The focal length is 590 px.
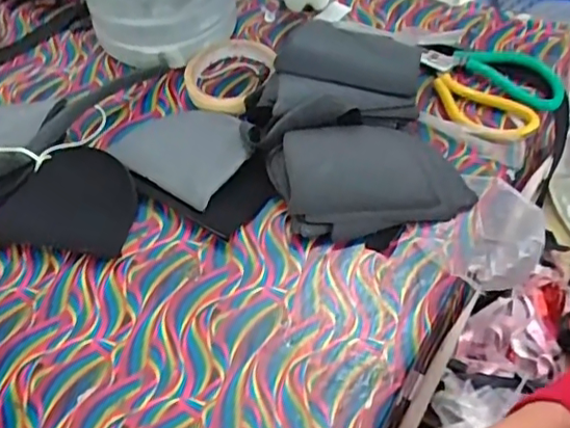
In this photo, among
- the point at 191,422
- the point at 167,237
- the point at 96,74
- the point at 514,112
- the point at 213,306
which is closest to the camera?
the point at 191,422

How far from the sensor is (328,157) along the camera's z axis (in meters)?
0.468

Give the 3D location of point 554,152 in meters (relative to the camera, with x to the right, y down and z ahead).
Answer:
(0.289, -0.066, 0.629)

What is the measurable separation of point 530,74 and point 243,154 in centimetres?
29.7

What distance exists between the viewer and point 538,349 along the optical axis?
3.493 feet

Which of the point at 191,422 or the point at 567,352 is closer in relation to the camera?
the point at 191,422

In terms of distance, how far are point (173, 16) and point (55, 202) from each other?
219 mm

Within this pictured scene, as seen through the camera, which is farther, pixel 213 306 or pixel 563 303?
pixel 563 303

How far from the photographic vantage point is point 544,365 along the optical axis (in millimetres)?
1045

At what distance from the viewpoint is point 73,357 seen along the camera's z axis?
421mm

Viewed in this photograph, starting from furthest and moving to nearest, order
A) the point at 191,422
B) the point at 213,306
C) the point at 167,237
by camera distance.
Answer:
1. the point at 167,237
2. the point at 213,306
3. the point at 191,422

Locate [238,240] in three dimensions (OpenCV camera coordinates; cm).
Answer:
(-3.8, 2.2, 47.7)

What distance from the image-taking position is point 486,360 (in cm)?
106.7

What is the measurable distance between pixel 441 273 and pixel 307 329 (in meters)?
0.111

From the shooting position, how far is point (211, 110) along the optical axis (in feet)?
1.830

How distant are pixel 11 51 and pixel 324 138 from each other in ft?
1.256

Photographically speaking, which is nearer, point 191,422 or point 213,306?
point 191,422

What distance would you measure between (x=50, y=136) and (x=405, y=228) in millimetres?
327

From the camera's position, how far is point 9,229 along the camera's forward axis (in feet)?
1.621

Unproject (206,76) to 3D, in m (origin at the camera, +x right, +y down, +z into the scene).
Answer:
(-0.080, -0.140, 0.599)

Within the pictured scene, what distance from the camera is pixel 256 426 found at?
0.386 m

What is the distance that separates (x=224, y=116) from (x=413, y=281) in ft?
0.758

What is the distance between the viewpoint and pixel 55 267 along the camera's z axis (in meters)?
0.467
